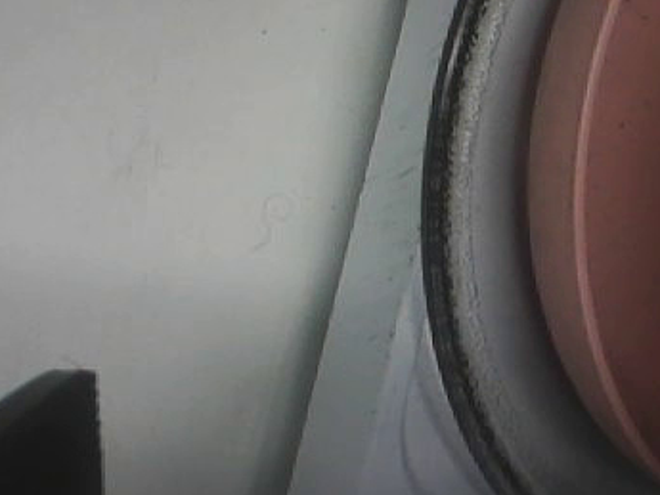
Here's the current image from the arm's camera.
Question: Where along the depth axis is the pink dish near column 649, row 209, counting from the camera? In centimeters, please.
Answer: 26.8 centimeters

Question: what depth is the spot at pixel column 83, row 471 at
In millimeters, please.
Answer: 118 millimeters

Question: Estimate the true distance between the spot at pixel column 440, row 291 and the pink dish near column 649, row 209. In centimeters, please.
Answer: 8.2 centimeters

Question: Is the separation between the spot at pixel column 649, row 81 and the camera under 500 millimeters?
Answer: yes

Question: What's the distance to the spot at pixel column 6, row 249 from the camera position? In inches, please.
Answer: 8.9 inches

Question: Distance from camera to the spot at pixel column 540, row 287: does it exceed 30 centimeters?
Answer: no

